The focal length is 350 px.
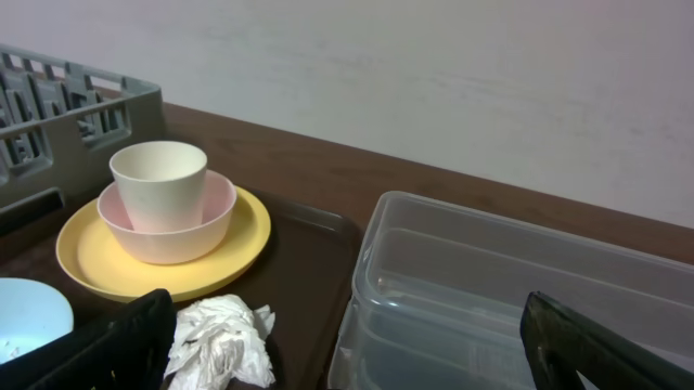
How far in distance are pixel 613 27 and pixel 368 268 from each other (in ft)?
1.627

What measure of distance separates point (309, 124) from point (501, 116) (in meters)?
0.313

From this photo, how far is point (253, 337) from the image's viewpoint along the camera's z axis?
0.761 feet

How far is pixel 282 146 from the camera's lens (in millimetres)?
579

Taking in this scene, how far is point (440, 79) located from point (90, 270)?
0.496 meters

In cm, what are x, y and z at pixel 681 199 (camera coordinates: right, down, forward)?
(51.0, 1.0, 52.6)

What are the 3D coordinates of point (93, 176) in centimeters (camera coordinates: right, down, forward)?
(-27.0, -1.9, 37.7)

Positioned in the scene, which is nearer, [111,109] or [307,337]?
[307,337]

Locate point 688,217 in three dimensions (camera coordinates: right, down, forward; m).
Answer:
(0.527, 0.036, 0.534)

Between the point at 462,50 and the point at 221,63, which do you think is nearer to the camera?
the point at 462,50

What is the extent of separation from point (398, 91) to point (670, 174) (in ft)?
1.380

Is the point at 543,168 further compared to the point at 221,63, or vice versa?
the point at 221,63

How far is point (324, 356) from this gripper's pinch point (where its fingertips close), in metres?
0.181

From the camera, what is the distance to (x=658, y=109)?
48.3 cm

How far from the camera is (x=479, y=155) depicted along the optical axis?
57.1 cm

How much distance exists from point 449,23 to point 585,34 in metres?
0.178

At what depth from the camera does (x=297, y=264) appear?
33.9cm

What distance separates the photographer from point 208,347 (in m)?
0.230

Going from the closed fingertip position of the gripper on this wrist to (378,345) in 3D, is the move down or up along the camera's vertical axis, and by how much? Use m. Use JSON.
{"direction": "down", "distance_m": 0.055}

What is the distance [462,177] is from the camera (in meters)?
0.578

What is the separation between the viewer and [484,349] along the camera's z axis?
18.8 cm

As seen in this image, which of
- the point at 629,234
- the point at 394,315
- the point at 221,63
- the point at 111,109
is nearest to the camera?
the point at 394,315

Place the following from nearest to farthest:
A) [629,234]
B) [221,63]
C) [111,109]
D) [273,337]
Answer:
[273,337] < [111,109] < [629,234] < [221,63]

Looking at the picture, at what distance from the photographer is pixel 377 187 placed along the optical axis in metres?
0.504

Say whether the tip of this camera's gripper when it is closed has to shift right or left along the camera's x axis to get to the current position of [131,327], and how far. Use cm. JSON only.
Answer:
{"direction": "left", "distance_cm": 4.7}

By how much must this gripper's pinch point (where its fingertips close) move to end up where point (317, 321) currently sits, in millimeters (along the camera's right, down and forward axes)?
(-21, 69, 191)

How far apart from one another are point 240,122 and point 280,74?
11.9 centimetres
